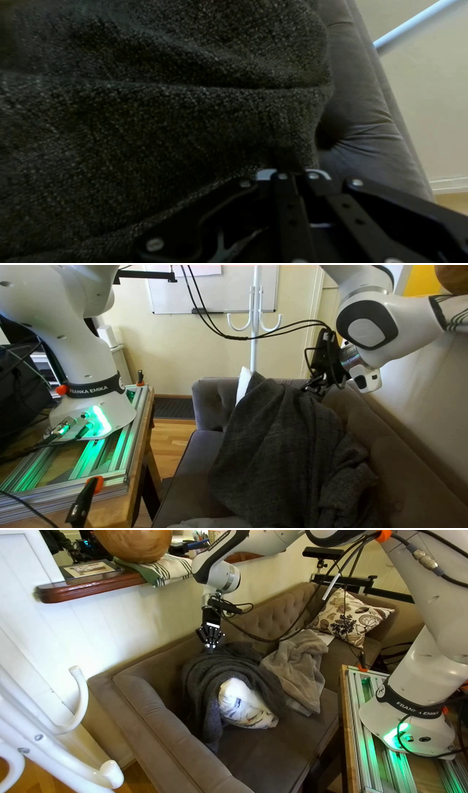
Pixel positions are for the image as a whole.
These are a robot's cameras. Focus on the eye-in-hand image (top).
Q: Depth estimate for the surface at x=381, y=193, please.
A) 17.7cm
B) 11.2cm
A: B
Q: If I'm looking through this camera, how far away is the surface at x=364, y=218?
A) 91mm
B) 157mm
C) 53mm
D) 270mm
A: A
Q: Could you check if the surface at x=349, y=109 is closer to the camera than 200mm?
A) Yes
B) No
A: B
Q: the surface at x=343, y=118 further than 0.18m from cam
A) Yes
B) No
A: A
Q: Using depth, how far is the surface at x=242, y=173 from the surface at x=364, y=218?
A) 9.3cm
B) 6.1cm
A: A
